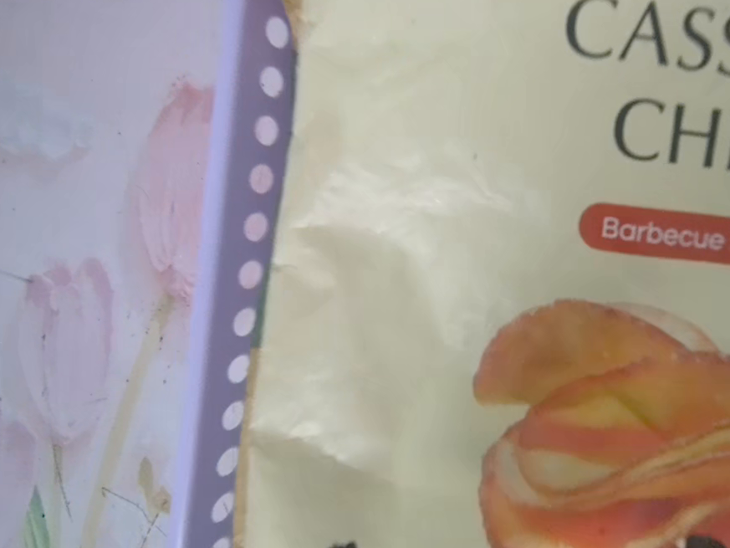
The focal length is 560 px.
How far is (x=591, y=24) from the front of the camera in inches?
4.31

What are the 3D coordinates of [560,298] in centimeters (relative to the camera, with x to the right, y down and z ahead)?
(4.4, 0.5, 12.0)

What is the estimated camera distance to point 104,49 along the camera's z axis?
0.364 meters

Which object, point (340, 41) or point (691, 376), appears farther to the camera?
point (340, 41)

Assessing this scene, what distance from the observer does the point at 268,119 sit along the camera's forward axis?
205mm

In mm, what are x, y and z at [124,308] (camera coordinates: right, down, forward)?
(-123, 17, 355)

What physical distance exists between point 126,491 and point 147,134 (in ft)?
0.593

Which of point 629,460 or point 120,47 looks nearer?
point 629,460

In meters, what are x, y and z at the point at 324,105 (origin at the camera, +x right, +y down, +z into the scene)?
(-0.008, -0.036, 0.135)

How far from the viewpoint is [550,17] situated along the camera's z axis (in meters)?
0.112

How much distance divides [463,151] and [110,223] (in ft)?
0.932

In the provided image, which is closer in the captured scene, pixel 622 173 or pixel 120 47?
pixel 622 173

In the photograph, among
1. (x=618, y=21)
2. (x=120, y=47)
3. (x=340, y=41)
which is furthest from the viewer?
(x=120, y=47)

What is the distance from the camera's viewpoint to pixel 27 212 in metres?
0.405

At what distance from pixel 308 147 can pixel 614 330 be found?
8.1cm

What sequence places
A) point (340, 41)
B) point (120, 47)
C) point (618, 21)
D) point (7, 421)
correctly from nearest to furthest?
point (618, 21) < point (340, 41) < point (120, 47) < point (7, 421)

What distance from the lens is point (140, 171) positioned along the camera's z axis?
347mm

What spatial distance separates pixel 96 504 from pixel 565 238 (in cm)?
33.6

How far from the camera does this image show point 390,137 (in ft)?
0.424

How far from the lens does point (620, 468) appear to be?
0.384ft

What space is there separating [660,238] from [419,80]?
2.46 inches

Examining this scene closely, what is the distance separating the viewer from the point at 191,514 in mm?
205
